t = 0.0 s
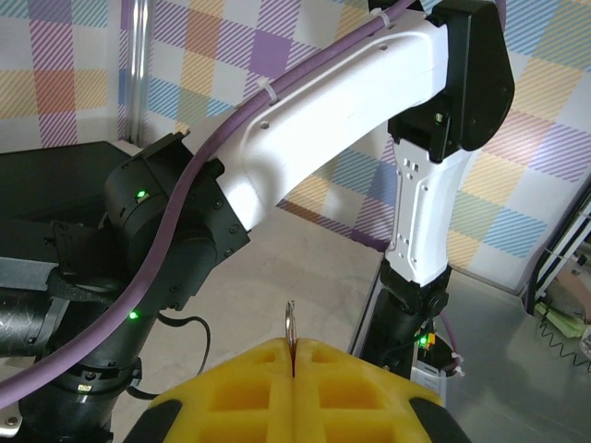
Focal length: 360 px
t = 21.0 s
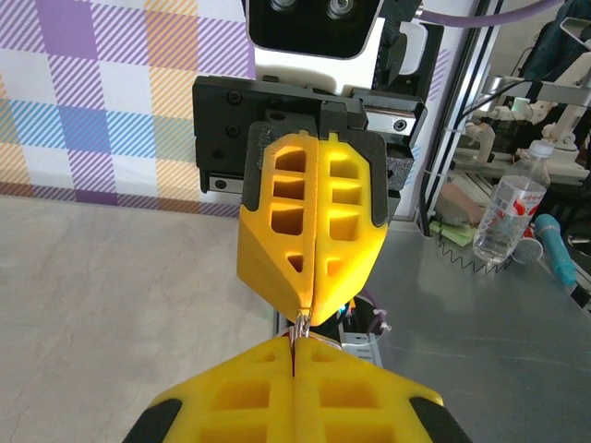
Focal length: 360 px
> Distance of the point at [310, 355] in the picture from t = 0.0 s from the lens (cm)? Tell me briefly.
About 8.1 cm from the camera.
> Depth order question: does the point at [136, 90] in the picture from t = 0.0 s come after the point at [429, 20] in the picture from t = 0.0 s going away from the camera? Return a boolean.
True
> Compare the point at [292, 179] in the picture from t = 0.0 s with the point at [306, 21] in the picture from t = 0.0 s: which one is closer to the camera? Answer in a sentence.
The nearer one is the point at [292, 179] in the picture from t = 0.0 s.
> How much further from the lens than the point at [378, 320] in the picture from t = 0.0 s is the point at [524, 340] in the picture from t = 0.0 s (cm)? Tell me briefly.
Approximately 8.9 cm.
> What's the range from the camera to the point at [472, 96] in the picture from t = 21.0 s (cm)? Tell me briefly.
Depth: 63.5 cm.
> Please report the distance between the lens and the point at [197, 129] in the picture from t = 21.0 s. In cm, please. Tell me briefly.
Looks like 15.2 cm.
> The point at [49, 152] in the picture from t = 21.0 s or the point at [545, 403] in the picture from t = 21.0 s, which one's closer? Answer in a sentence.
The point at [545, 403] in the picture from t = 21.0 s is nearer the lens.
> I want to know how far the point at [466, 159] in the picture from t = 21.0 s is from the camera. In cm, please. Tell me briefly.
113.6 cm.
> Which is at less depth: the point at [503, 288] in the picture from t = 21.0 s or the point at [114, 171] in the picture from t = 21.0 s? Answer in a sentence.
The closer one is the point at [503, 288] in the picture from t = 21.0 s.
